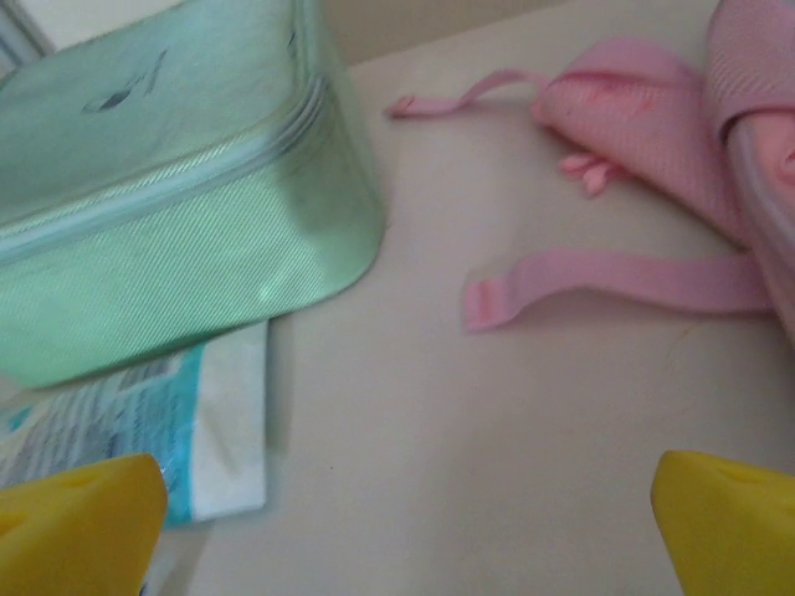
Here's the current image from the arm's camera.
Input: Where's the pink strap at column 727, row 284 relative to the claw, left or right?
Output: Right.
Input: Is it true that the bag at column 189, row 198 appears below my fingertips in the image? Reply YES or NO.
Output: NO.
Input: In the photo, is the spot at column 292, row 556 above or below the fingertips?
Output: Below.
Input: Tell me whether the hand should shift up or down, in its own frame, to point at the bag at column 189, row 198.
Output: Up.
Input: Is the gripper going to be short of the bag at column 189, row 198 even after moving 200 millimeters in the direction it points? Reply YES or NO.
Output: NO.
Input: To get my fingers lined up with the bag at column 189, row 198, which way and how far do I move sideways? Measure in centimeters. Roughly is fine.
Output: 8 centimeters to the left.
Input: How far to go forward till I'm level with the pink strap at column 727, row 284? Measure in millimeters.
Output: 97 millimeters.
